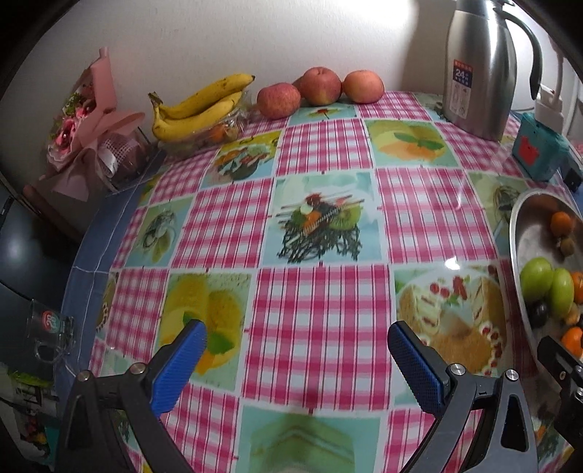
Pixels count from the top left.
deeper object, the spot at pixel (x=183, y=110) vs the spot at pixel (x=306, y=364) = spot at pixel (x=183, y=110)
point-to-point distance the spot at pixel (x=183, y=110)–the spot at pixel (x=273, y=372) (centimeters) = 44
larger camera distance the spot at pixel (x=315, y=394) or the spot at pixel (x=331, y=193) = spot at pixel (x=331, y=193)
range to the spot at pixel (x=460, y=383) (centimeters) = 5
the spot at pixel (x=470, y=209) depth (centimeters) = 18
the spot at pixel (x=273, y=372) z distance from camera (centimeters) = 17
